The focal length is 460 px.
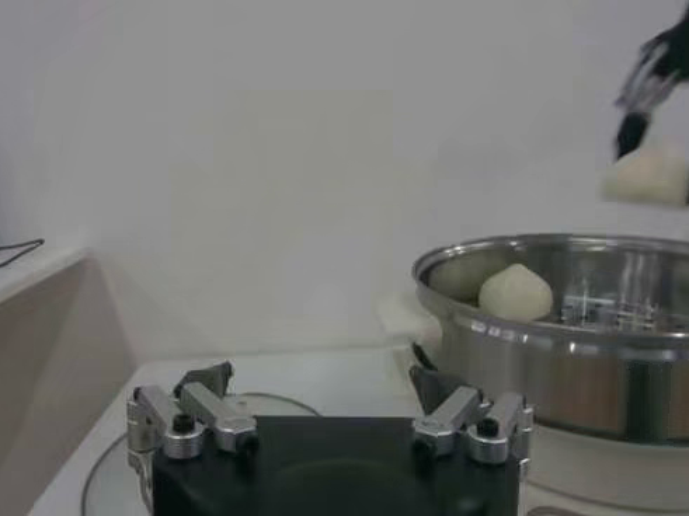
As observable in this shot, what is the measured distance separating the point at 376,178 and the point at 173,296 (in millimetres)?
385

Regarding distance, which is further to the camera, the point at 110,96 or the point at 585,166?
the point at 585,166

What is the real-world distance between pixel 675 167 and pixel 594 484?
0.830ft

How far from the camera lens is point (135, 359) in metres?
0.779

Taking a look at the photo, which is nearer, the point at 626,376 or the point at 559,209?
the point at 626,376

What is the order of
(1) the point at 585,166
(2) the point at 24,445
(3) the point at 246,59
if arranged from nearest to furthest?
(3) the point at 246,59
(1) the point at 585,166
(2) the point at 24,445

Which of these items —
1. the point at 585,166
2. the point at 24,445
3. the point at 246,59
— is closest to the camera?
the point at 246,59

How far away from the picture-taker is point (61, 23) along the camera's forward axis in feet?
2.086

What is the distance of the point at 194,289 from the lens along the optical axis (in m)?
0.750

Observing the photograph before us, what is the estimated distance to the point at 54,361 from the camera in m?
0.774

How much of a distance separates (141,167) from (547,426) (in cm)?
64.0

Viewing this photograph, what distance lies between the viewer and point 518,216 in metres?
0.740

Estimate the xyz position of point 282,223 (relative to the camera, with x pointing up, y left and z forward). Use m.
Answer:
(0.054, 0.099, 0.727)

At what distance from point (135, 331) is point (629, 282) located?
0.713 m

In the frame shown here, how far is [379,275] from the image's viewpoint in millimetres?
755

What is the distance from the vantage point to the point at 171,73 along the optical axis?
2.170ft

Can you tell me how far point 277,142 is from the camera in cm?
69.4

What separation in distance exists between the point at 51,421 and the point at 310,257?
58.0cm

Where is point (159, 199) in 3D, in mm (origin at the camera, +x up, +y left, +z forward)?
(92, 294, 708)

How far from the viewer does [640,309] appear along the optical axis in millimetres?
506

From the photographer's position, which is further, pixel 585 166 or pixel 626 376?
pixel 585 166

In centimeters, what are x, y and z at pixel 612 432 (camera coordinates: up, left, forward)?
(-11.3, -17.2, 31.1)

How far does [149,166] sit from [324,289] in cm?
33.9
